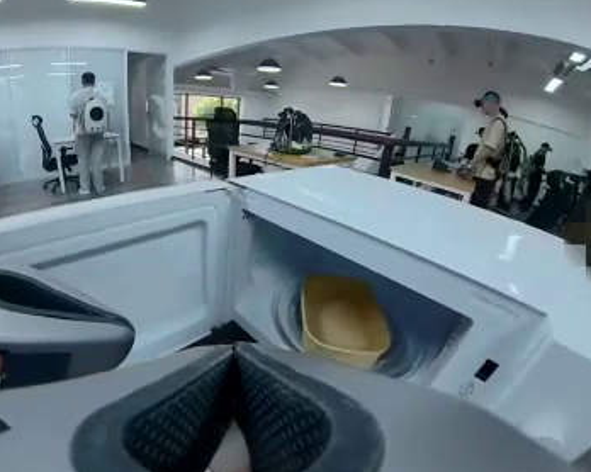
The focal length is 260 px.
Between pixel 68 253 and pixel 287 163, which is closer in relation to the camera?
pixel 68 253

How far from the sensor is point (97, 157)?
2.761m

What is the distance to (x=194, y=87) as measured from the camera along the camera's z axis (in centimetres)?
437.4

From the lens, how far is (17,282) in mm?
86

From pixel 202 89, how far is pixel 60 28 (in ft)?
9.662

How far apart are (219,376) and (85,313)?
0.089 m

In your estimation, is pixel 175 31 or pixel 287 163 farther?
pixel 175 31

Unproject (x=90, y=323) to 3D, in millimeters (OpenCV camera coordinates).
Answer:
(-99, 46, 99)

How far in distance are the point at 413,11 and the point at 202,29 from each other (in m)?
3.467

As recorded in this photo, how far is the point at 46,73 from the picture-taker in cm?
246.4

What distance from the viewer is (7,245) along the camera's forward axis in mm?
133

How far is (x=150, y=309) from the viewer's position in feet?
0.959

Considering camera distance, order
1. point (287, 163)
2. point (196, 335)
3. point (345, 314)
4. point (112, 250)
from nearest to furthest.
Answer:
point (112, 250) → point (196, 335) → point (345, 314) → point (287, 163)

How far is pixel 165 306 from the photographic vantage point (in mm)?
310

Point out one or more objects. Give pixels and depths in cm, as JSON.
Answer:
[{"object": "container", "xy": [343, 320], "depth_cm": 41.5}]

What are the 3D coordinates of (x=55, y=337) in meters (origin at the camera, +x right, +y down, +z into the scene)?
(-0.097, 0.045, 0.074)

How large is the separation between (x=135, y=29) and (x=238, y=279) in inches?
219.05

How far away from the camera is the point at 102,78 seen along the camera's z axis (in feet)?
10.711
